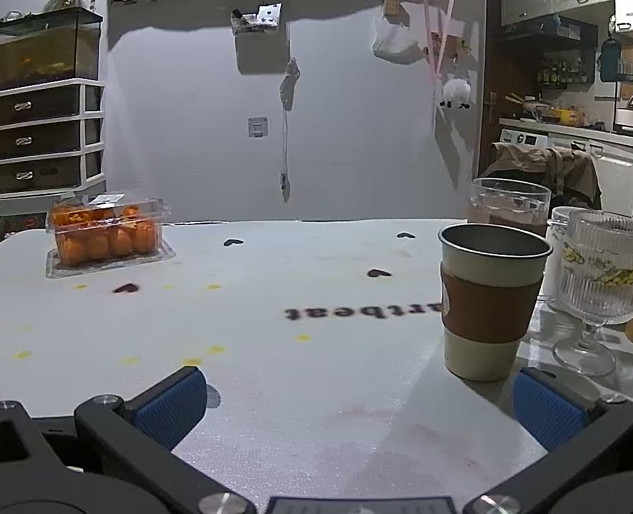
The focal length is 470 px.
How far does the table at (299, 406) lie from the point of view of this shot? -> The depth is 30.7 centimeters.
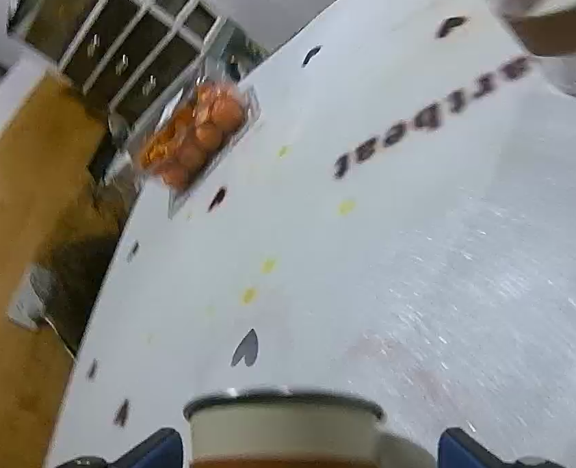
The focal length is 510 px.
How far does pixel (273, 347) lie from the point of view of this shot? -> The depth is 31.8 centimeters.
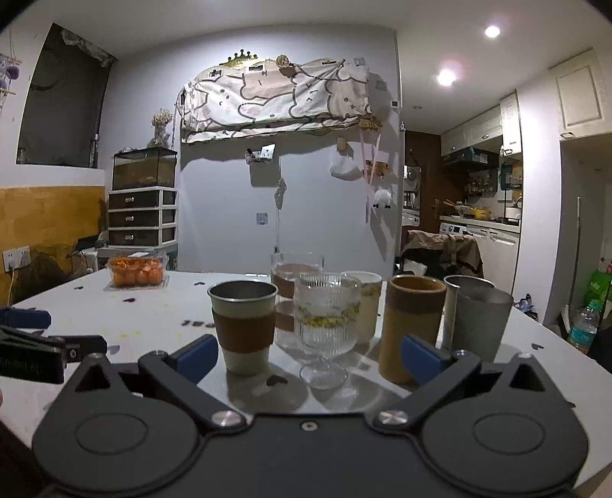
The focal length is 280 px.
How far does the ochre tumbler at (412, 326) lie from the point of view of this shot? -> The depth is 29.5 centimeters.
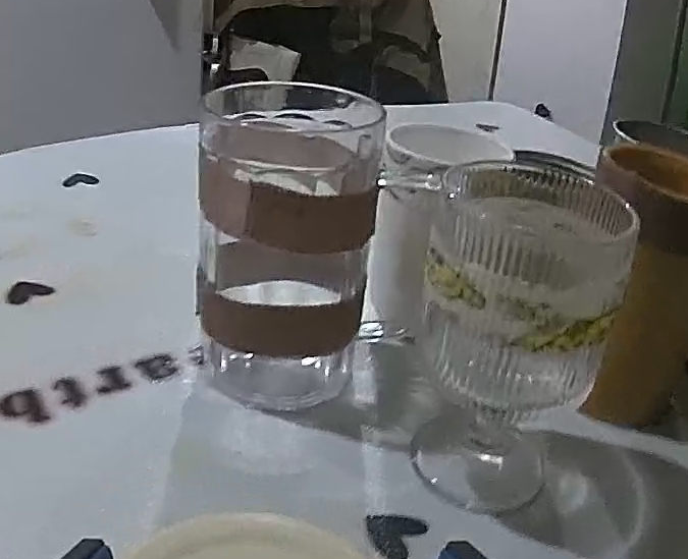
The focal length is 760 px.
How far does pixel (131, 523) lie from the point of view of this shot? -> The depth is 26.8 centimeters.
